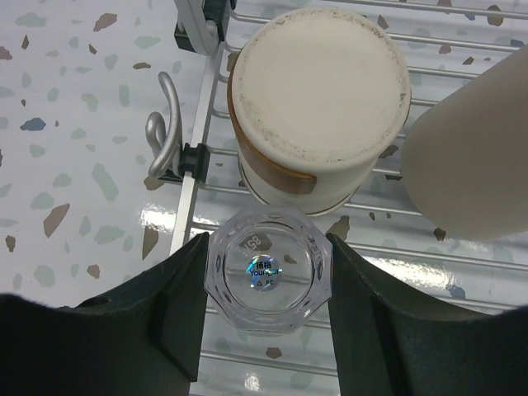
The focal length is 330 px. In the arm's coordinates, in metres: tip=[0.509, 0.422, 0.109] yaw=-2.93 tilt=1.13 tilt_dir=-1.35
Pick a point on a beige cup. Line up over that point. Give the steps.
Beige cup: pixel (470, 165)
Spot straight below the gripper: (267, 241)
Error right in the image ≈ 0.089 m
Error up in the image ≈ 0.031 m
Image right, in the arm's axes = (cos(yaw), sin(yaw)) = (cos(-2.93), sin(-2.93)) = (-0.978, -0.210)
Image up, in the arm's axes = (-sin(yaw), cos(yaw)) = (0.210, -0.978)
Move = error right × image right + error up × image up = 0.089 × (-0.978, -0.210) + 0.031 × (0.210, -0.978) = (-0.081, -0.049) m
New position = tip + move = (0.509, 0.422) + (-0.081, -0.049) = (0.428, 0.373) m
Distance to move = √((-0.081)² + (-0.049)²) = 0.095 m
Lined up to begin with (within 0.02 m)? 0.095 ≥ 0.02, so no
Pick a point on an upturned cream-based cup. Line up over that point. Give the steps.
Upturned cream-based cup: pixel (318, 82)
Spot straight below the gripper: (267, 241)
Error right in the image ≈ 0.020 m
Error up in the image ≈ 0.050 m
Image right, in the arm's axes = (cos(yaw), sin(yaw)) = (cos(-2.93), sin(-2.93)) = (-0.978, -0.210)
Image up, in the arm's axes = (-sin(yaw), cos(yaw)) = (0.210, -0.978)
Move = error right × image right + error up × image up = 0.020 × (-0.978, -0.210) + 0.050 × (0.210, -0.978) = (-0.009, -0.053) m
New position = tip + move = (0.509, 0.422) + (-0.009, -0.053) = (0.500, 0.369) m
Distance to move = √((-0.009)² + (-0.053)²) = 0.054 m
Lined up to begin with (within 0.02 m)? 0.054 ≥ 0.02, so no
